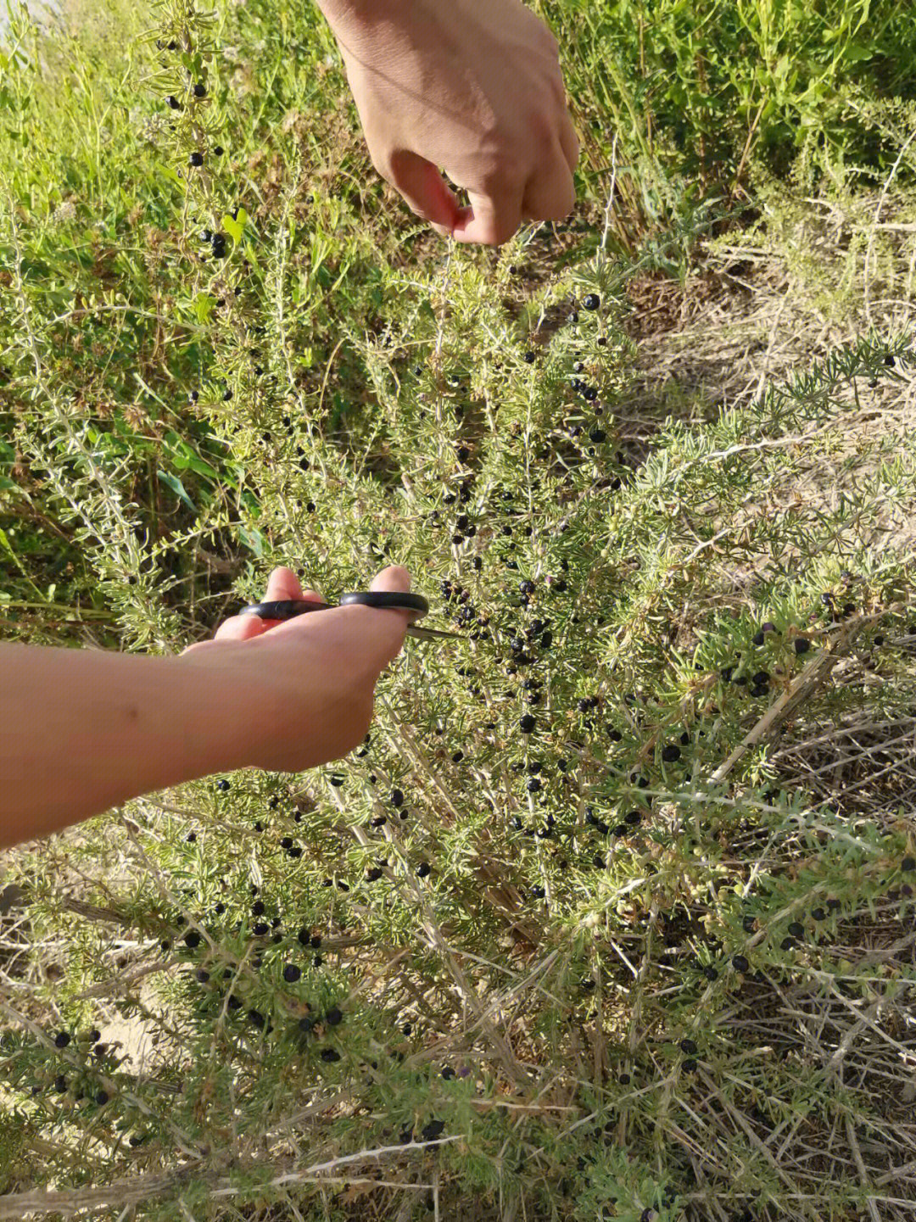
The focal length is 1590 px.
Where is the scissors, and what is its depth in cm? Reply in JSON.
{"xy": [351, 600], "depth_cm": 84.2}
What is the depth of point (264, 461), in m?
1.061
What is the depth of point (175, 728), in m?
0.708
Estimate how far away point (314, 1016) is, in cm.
86.4
